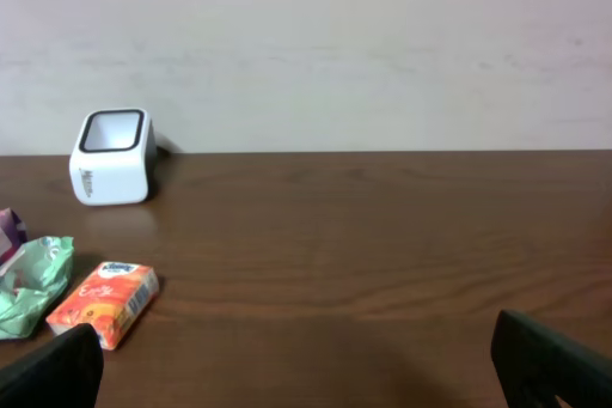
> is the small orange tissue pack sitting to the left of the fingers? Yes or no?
yes
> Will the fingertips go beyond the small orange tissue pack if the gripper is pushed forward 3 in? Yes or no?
no
